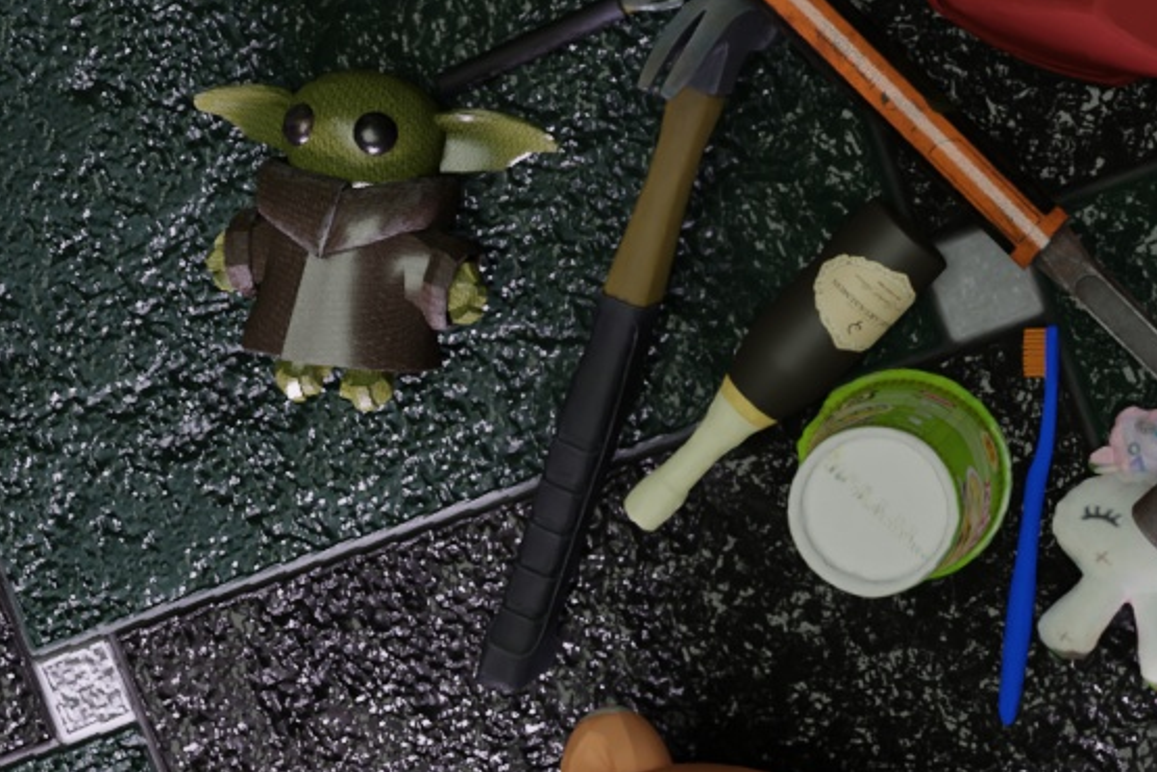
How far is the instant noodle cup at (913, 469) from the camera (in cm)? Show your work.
Opposite edges: (894, 368), (893, 596)
Actual size ≈ 9.8 cm
Apparent size = √((894 - 893)² + (596 - 368)²) = 228 px
Focal length ≈ 1910 px
Depth = focal length · actual size / apparent size = 1910 · 9.8 / 228 = 82.1 cm
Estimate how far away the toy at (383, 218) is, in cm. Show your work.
Opposite edges: (244, 345), (557, 145)
Actual size ≈ 17.0 cm
Apparent size = √((557 - 244)² + (345 - 145)²) = 371 px
Depth = focal length · actual size / apparent size = 1910 · 17.0 / 371 = 87.5 cm
